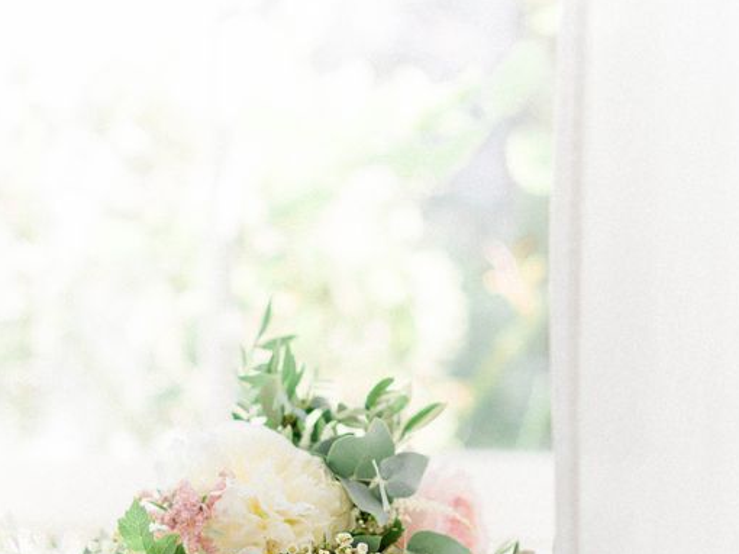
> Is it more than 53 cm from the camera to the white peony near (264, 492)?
Yes
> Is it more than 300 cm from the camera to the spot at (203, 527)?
No
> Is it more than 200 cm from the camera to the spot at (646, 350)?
No
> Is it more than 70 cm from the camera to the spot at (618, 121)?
Yes
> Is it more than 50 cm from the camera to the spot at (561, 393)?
Yes
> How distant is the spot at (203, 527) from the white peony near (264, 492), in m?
0.048 m
